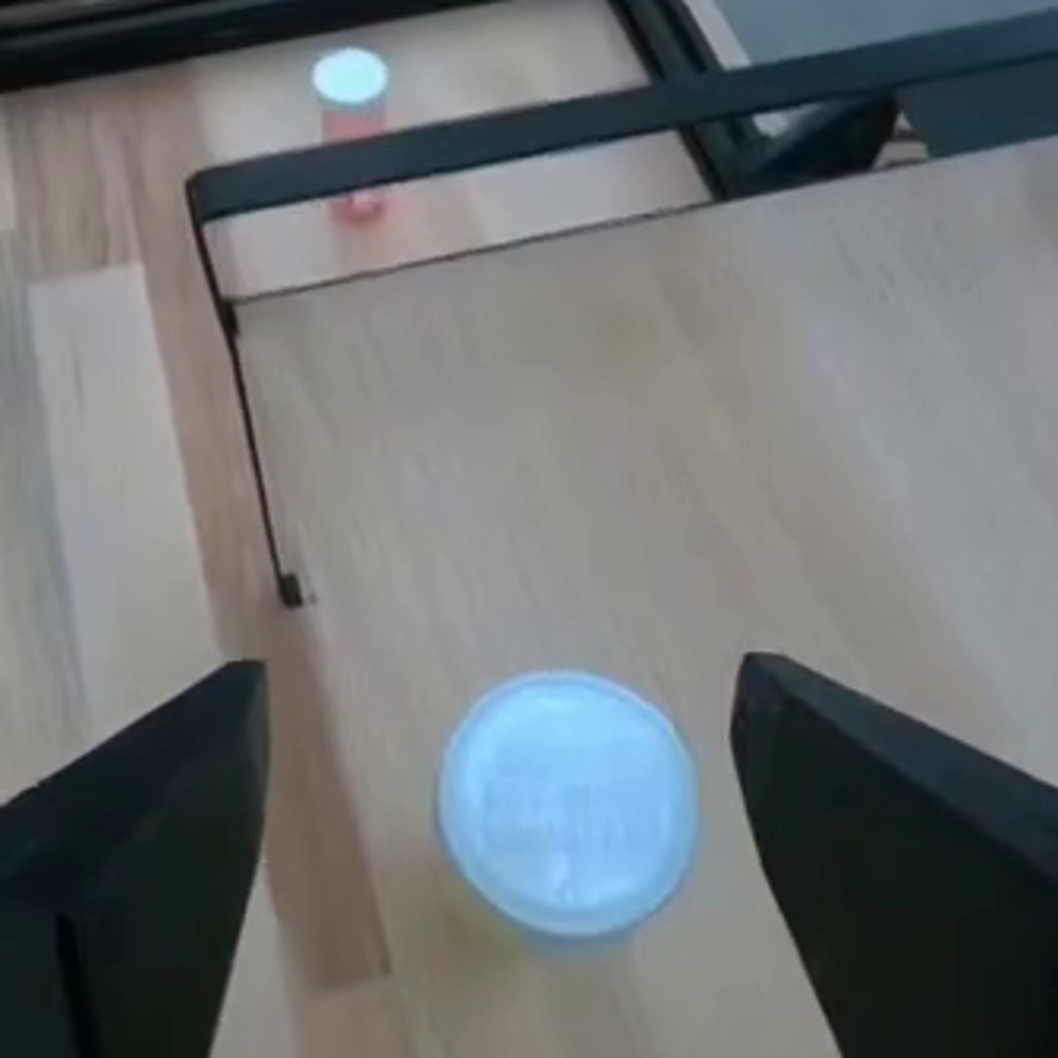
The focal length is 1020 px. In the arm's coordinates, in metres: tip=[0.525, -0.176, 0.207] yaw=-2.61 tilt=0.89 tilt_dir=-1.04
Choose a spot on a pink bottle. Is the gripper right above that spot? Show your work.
Pink bottle: pixel (351, 77)
Where the gripper would land: (476, 832)
Error right in the picture ≈ -0.033 m
Error up in the picture ≈ 0.272 m
Picture right, in the arm's axes = (cos(yaw), sin(yaw)) = (cos(-2.61), sin(-2.61)) = (-0.862, -0.507)
Picture up, in the arm's axes = (-sin(yaw), cos(yaw)) = (0.507, -0.862)
Move = error right × picture right + error up × picture up = -0.033 × (-0.862, -0.507) + 0.272 × (0.507, -0.862) = (0.166, -0.218) m
New position = tip + move = (0.525, -0.176) + (0.166, -0.218) = (0.691, -0.394) m
Length of the move = √(0.166² + (-0.218)²) = 0.274 m
Lined up (within 0.02 m)? 0.274 ≥ 0.02, so no
